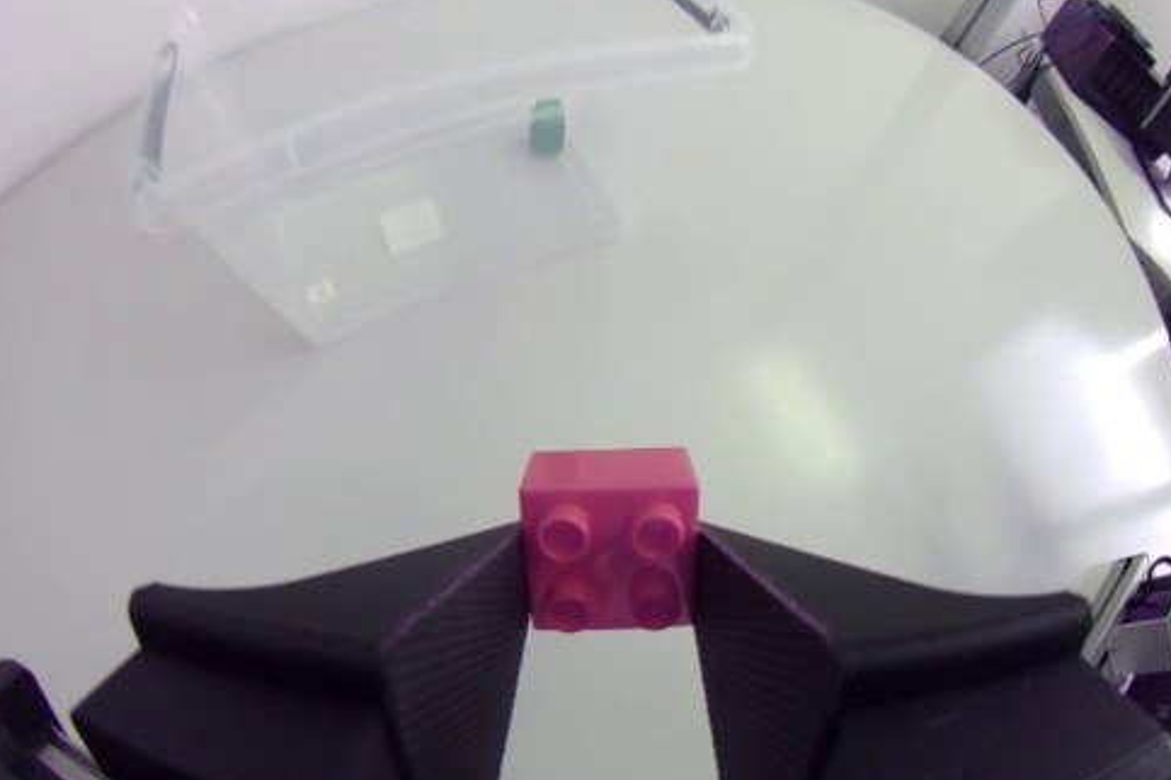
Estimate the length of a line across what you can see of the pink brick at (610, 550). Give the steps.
True size ≈ 3.3 cm
Opposite edges: (608, 451), (613, 628)
Size in pixels = √((613 - 608)² + (628 - 451)²) = 177 px
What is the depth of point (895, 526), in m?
0.32
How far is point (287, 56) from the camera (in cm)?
41.8
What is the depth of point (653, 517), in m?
0.09
